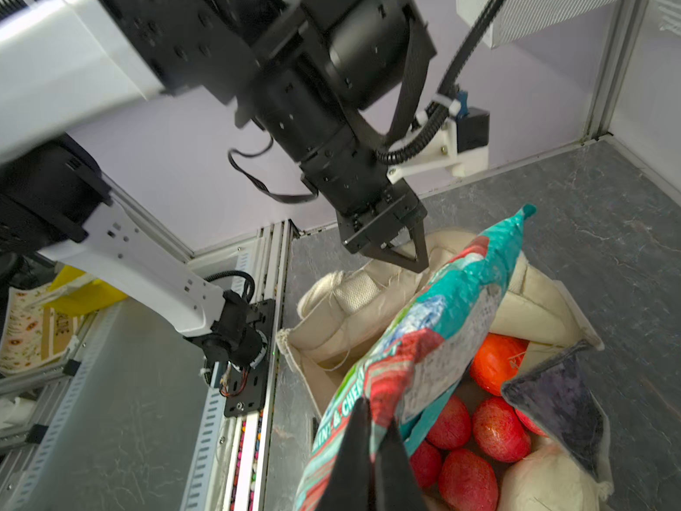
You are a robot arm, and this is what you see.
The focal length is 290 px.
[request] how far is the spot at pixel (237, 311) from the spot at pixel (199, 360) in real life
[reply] Around 21.2 centimeters
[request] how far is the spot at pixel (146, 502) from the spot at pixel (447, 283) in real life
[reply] Around 61.9 centimeters
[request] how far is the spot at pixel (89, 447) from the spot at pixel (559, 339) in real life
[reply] Around 78.2 centimeters
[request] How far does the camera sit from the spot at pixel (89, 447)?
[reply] Around 59.5 centimeters
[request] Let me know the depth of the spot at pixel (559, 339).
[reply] Around 22.7 centimeters
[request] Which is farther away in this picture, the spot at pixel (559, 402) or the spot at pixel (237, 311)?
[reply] The spot at pixel (237, 311)
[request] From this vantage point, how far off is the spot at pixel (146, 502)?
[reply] Around 49.3 centimeters
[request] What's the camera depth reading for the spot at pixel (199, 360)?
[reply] Around 61.5 centimeters
